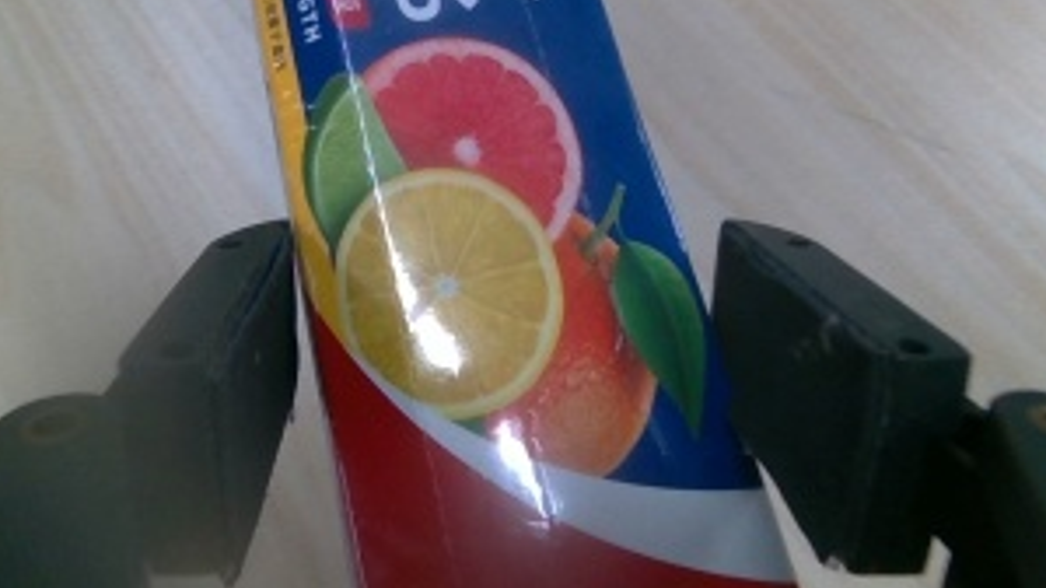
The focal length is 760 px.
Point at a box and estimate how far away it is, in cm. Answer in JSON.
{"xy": [557, 516], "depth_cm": 7.2}
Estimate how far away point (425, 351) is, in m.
0.08
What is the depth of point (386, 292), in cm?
7.7
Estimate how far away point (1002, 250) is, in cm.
15.3
